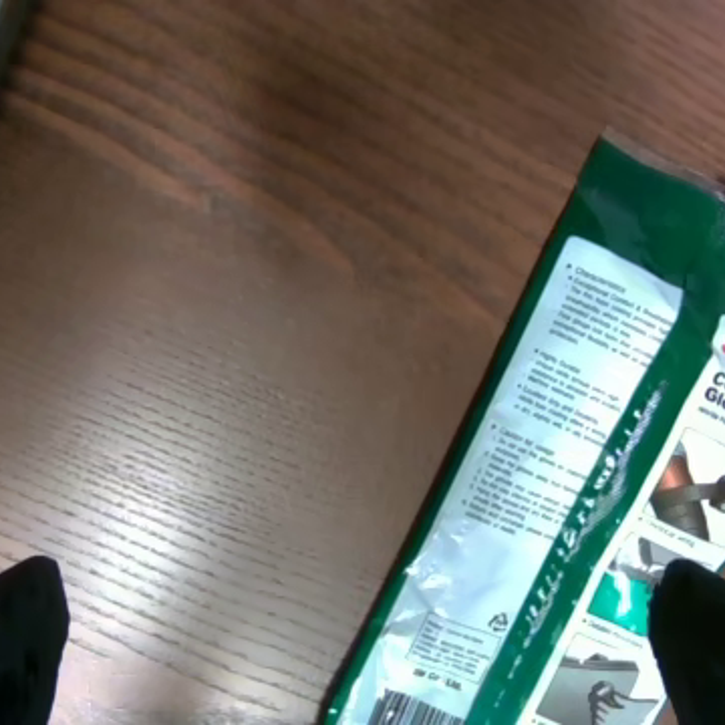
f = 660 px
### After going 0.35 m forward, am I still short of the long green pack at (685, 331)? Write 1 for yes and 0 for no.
0

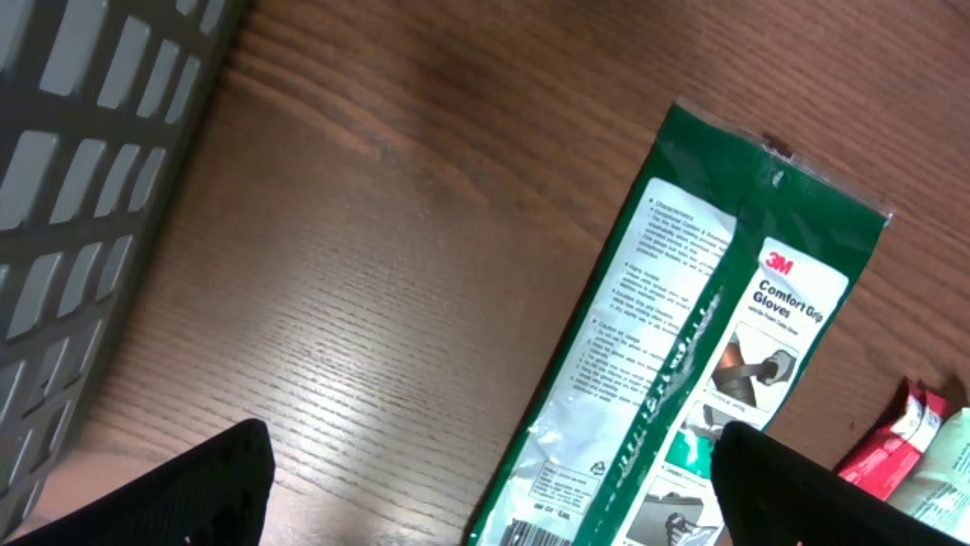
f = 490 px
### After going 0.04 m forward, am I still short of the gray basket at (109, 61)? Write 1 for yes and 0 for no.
1

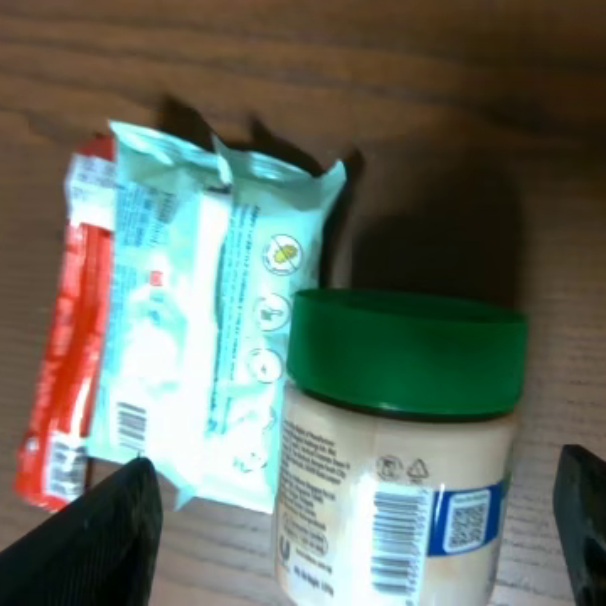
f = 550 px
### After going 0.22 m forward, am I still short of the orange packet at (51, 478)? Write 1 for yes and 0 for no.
0

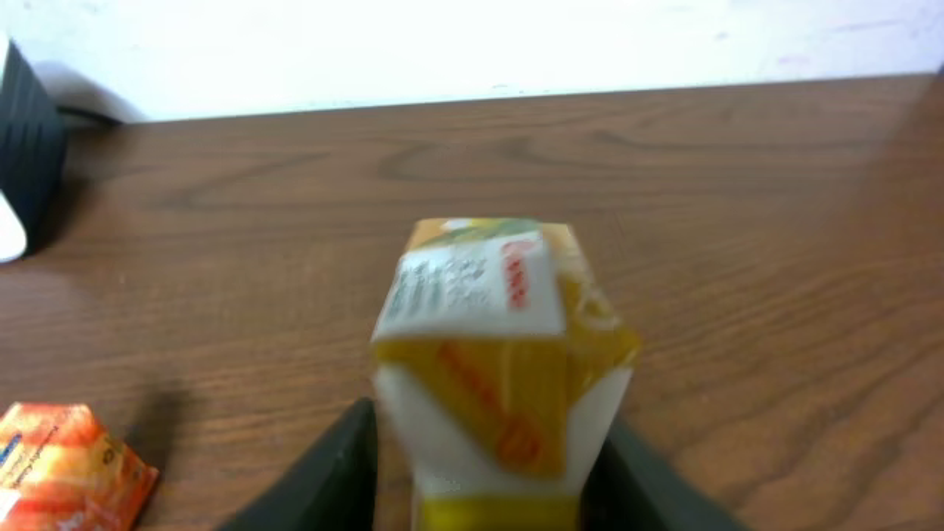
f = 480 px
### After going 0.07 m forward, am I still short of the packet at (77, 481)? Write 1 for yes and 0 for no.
0

